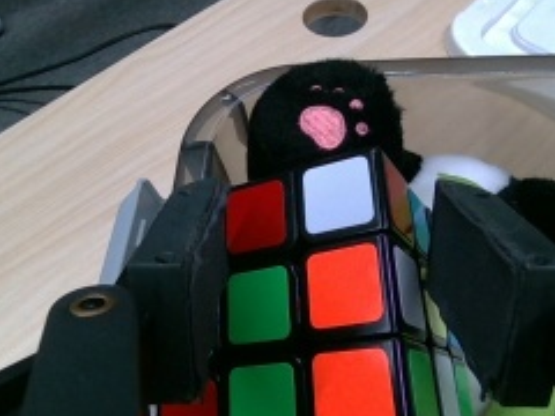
<question>Does point 91,223 sit beyond the 14 cm mark from the camera?
a: No
b: Yes</question>
<answer>b</answer>
<question>Does point 264,253 sit beyond the 14 cm mark from the camera?
a: No
b: Yes</question>
<answer>a</answer>
<question>Does point 17,199 sit beyond the 10 cm mark from the camera?
a: No
b: Yes</question>
<answer>b</answer>
